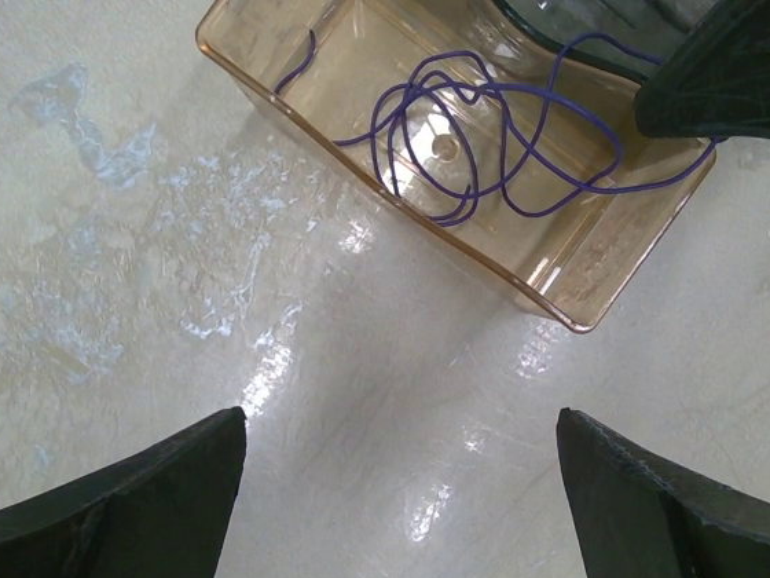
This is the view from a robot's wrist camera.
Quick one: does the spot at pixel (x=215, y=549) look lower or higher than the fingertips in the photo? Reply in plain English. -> In the photo, the spot at pixel (x=215, y=549) appears lower than the fingertips.
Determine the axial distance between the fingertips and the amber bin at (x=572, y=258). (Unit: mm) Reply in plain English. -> About 108 millimeters.
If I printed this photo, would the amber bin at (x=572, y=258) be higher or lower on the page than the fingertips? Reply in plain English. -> The amber bin at (x=572, y=258) is higher in the photo.
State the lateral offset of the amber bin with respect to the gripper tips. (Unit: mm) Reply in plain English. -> That's 74 millimeters right.
